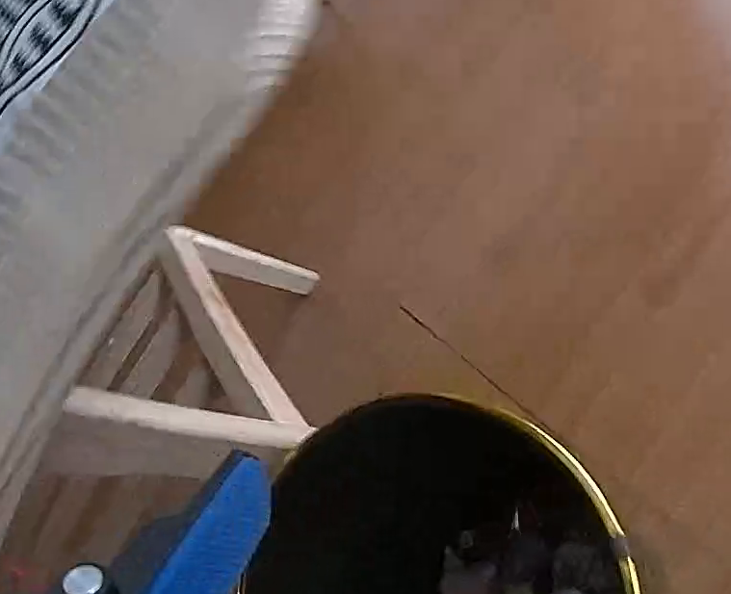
**hey which is further back, the surface at [278, 145] or the surface at [423, 255]**
The surface at [278, 145]

**Of the two, the surface at [169, 544] and the surface at [666, 84], which one is farther back?**
The surface at [666, 84]

**Could you estimate how far the surface at [43, 249] is from the camera?**
26.1 centimetres

**Find the distance between the surface at [641, 246] and the camera.**
56.5 centimetres

**The surface at [51, 184] — depth?**
30.9 centimetres

